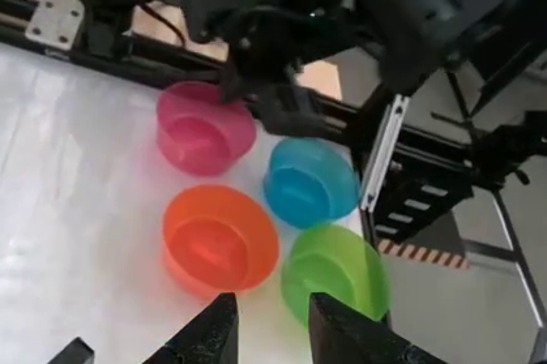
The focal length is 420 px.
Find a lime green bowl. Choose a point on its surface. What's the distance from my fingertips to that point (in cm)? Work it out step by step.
Where the fingertips would meet: pixel (274, 313), depth ≈ 11.0 cm
Lime green bowl: pixel (333, 262), depth ≈ 50.2 cm
Forward = object depth - fingertip depth = 50.2 - 11.0 = 39.2 cm
Right of the fingertips ≈ 10.7 cm
Down from the fingertips ≈ 0.8 cm
Total distance = √(forward² + right² + down²) = √(39.2² + 10.7² + 0.8²) = 40.6 cm
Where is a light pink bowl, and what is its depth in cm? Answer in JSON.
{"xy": [206, 132], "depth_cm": 52.3}
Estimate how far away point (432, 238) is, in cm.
210.5
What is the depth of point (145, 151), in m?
0.499
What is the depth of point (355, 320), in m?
0.087
